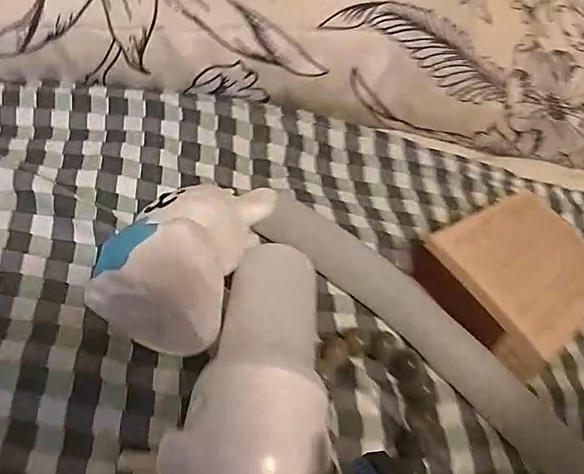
the point at column 195, row 307–the point at column 348, row 385 distance (centimeters):
7
depth of the point at column 348, row 385 (centimeters):
18
the point at column 565, row 223 depth beyond the point at column 388, row 307 (centimeters):
5
farther from lens, the point at column 195, row 307 or the point at column 545, row 294:
point at column 545, row 294
nearer to lens (the point at column 137, row 388 / the point at column 342, row 309):
point at column 137, row 388
real distance the point at column 565, row 223 to the point at column 388, row 307 (centimeters):
13
